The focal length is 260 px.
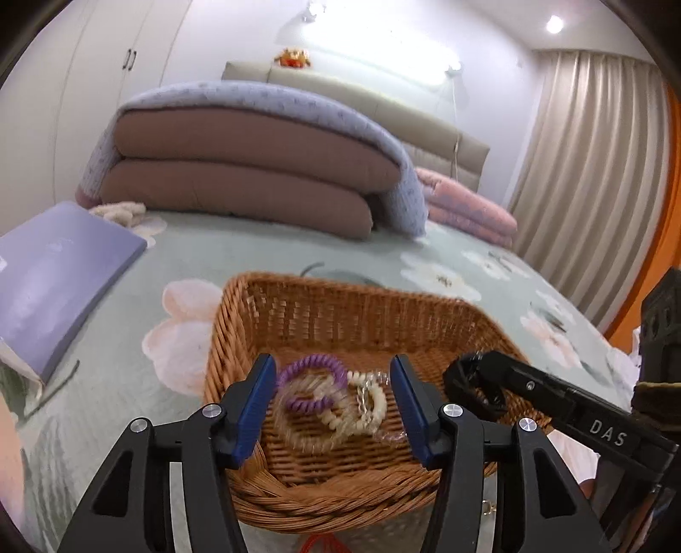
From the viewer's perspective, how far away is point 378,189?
56.5 cm

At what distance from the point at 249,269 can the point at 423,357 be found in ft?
0.820

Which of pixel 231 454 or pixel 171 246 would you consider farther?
pixel 171 246

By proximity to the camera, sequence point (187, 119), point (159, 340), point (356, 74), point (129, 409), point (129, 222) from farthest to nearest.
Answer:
point (356, 74), point (187, 119), point (129, 222), point (159, 340), point (129, 409)

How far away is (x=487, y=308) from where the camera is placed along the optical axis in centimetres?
46.8

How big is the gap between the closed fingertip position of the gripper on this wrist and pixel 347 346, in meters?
0.124

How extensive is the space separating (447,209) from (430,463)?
1271mm

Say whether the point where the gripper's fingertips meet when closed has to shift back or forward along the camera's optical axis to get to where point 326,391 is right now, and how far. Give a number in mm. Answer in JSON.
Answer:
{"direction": "forward", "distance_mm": 42}

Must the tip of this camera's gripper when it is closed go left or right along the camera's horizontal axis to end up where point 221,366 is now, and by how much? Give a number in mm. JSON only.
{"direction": "left", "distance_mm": 62}

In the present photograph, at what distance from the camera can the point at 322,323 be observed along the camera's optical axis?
24.2cm

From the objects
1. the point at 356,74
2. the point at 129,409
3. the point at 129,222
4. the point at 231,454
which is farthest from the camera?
the point at 356,74

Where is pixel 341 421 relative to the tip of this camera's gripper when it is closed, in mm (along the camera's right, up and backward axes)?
(4, -53, -30)

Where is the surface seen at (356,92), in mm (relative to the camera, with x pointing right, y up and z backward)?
(122, 1194, -1245)

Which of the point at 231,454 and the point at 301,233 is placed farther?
the point at 301,233

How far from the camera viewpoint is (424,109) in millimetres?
1482

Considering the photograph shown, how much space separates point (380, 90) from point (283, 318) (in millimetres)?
1838

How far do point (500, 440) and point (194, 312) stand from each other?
270mm

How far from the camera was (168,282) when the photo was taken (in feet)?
0.877

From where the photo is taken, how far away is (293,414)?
16.8cm

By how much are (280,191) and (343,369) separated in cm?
40.0

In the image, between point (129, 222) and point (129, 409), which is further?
point (129, 222)

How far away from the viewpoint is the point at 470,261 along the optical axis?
73.8 cm

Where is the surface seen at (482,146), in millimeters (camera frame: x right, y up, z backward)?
(1100, 1084, -1532)

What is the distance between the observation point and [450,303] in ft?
0.940

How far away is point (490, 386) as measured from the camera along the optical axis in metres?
0.207

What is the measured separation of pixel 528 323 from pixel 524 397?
486 millimetres

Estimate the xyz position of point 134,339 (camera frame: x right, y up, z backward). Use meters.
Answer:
(-0.185, -0.044, -0.186)
